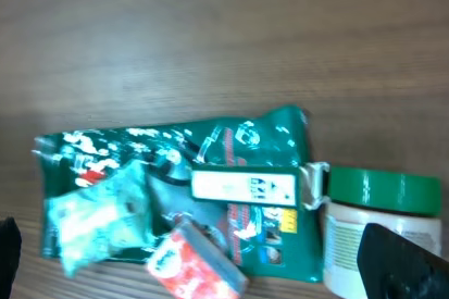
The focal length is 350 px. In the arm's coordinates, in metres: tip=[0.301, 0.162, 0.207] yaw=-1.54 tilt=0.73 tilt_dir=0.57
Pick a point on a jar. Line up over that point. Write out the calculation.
Jar: pixel (391, 199)
Spot straight below the gripper: (294, 198)
Error right in the image ≈ 0.060 m
Error up in the image ≈ 0.002 m
Image right, in the arm's axes = (cos(yaw), sin(yaw)) = (cos(-1.54), sin(-1.54)) = (0.031, -1.000)
Image up, in the arm's axes = (-sin(yaw), cos(yaw)) = (1.000, 0.031)
Move = error right * image right + error up * image up = 0.060 * (0.031, -1.000) + 0.002 * (1.000, 0.031) = (0.004, -0.060) m
New position = tip + move = (0.301, 0.162) + (0.004, -0.060) = (0.305, 0.102) m
Length of the move = sqrt(0.004^2 + (-0.060)^2) = 0.060 m
Lined up before the move (within 0.02 m)? 0.060 >= 0.02, so no
